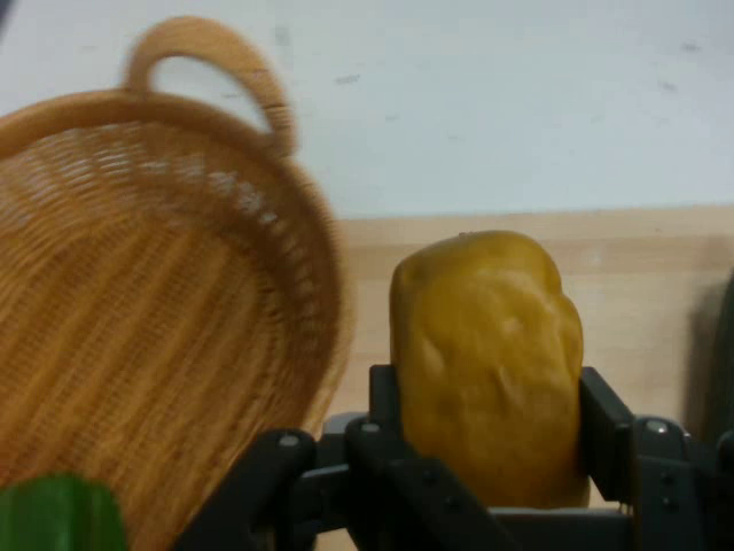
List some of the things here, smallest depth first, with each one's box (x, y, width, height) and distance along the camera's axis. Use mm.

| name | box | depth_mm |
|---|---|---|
| dark green object | [0, 475, 126, 76] | 320 |
| brown wicker basket | [0, 17, 352, 532] | 428 |

